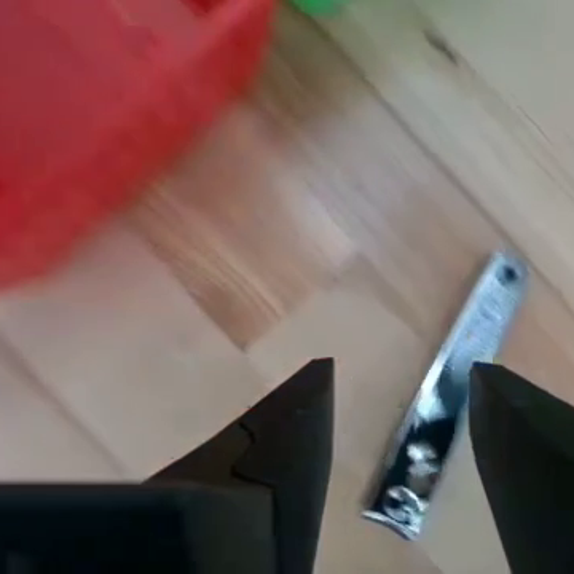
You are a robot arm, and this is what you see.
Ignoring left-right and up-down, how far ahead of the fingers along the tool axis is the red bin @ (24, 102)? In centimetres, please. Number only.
5.1
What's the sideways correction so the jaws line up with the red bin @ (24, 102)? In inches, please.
left by 3.9
